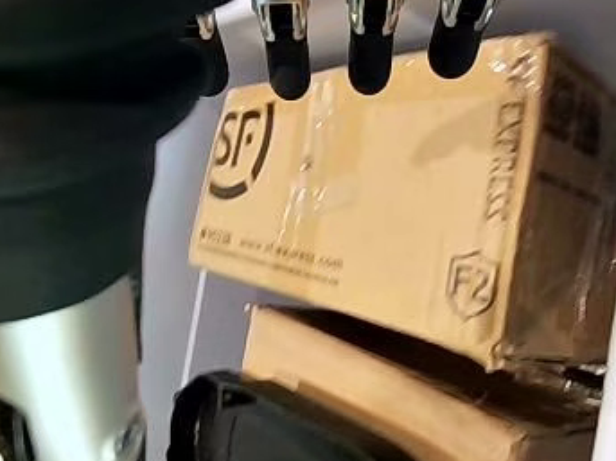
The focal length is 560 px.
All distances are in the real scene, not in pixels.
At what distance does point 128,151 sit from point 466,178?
6.84 inches

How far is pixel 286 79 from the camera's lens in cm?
16.9

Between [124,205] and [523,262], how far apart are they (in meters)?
0.171

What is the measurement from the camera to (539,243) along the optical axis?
214 millimetres

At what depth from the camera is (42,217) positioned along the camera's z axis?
6.7 cm

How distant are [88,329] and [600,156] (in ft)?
0.738

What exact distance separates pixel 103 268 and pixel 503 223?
165 mm

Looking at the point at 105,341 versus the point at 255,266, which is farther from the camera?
the point at 255,266

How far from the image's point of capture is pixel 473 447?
0.237 meters

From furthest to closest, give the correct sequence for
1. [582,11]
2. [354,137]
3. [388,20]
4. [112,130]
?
[354,137], [582,11], [388,20], [112,130]

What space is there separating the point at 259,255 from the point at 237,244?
2.0 centimetres

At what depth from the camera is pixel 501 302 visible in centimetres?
20.6

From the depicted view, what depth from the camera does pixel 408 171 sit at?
23.9cm

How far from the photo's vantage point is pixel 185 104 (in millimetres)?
72

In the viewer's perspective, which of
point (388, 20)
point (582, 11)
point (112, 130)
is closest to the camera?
point (112, 130)

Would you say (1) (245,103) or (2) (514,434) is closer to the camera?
(2) (514,434)

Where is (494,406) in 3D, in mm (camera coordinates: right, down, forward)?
(80, 75, 246)

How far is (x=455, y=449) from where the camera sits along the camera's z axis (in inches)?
9.56

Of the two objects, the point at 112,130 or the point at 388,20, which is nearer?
the point at 112,130

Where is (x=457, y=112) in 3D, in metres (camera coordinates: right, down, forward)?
(0.061, -0.048, 0.225)

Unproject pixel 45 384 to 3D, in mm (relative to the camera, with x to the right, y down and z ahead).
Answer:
(-36, 21, 84)

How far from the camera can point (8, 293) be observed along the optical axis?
2.84 inches

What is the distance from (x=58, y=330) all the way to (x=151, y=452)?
0.386 metres
